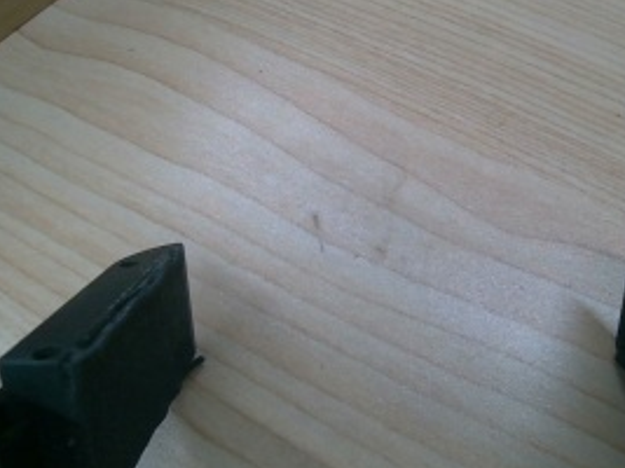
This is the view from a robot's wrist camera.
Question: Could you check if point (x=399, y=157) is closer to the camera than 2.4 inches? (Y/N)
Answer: N

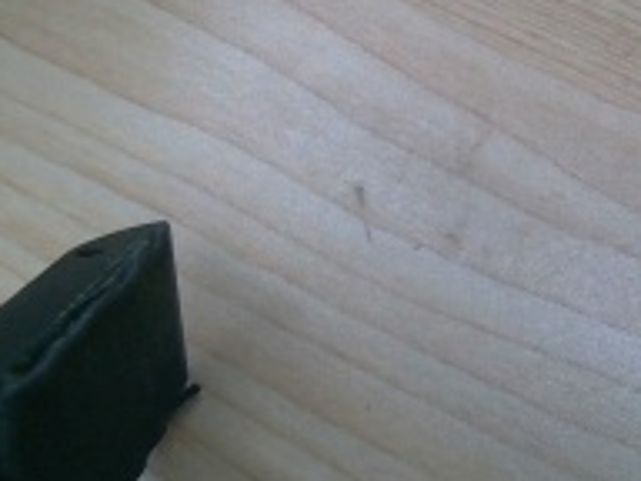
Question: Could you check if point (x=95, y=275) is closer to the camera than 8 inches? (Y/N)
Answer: Y

